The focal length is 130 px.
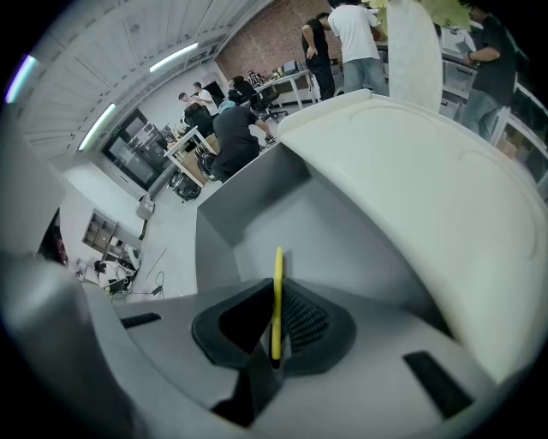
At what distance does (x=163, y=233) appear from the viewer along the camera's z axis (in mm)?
1728

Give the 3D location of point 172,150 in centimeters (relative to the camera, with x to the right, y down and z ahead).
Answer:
(-146.0, -90.4, 136.5)

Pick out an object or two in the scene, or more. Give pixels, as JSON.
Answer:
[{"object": "cream lid", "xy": [411, 172]}, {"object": "open box", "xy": [249, 193]}, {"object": "yellow utility knife", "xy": [276, 292]}]

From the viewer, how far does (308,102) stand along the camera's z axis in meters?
2.395

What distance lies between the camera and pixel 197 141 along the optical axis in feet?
7.629

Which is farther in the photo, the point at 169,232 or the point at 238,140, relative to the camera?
the point at 169,232

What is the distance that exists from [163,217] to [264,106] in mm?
2973

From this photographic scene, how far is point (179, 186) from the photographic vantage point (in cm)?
166.6

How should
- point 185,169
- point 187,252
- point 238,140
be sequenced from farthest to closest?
point 185,169 → point 187,252 → point 238,140

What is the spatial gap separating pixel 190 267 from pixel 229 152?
119.4cm

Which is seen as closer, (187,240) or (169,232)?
(187,240)

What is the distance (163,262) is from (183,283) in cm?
65.5

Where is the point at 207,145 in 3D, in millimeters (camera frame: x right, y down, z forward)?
(-1056, -1057, 1642)

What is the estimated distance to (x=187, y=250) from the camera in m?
1.269

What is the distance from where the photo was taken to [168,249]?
4.758 ft

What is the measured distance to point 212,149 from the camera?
1.725m

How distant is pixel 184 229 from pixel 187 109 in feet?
7.704

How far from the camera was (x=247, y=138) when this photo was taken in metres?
1.017
